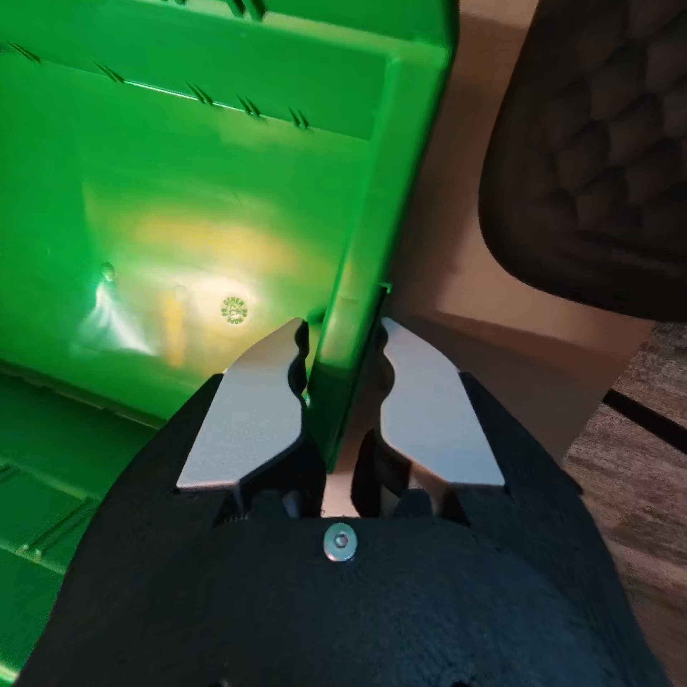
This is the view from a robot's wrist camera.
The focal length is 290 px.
**Question:** Estimate depth: point x=401, y=253.
1) 289 mm
2) 134 mm
**Answer:** 2

**Question:** From the camera, how far is point x=361, y=97?
1) 50 mm
2) 97 mm
**Answer:** 2

**Question:** Which one is deeper in the image, point x=245, y=154 or point x=312, y=624?
1) point x=245, y=154
2) point x=312, y=624
**Answer:** 1

**Question:** Could you estimate how far point x=444, y=154 is from the camera?
1) 477 mm
2) 62 mm
3) 241 mm
4) 122 mm
**Answer:** 4

**Question:** distance camera point x=681, y=186
1) 98 mm
2) 24 mm
3) 38 mm
4) 61 mm
**Answer:** 1

**Question:** how far away is point x=361, y=97 from point x=295, y=231
1) 147 mm
2) 236 mm
3) 57 mm
4) 92 mm
**Answer:** 3

**Question:** how far away is point x=245, y=154 from point x=681, y=186
1) 78 mm
2) 167 mm
**Answer:** 2

